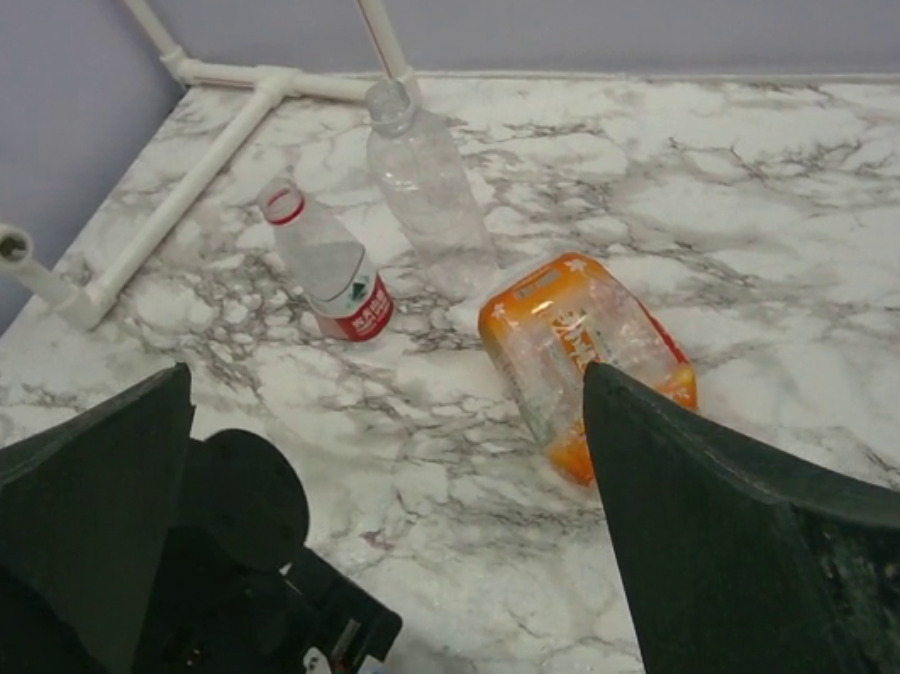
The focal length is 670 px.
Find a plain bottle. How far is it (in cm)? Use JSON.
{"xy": [414, 160], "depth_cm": 45.0}
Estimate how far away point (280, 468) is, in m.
0.272
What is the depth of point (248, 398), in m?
0.586
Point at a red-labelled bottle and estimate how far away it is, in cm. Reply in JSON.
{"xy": [324, 256], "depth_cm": 49.1}
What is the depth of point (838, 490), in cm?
7.7
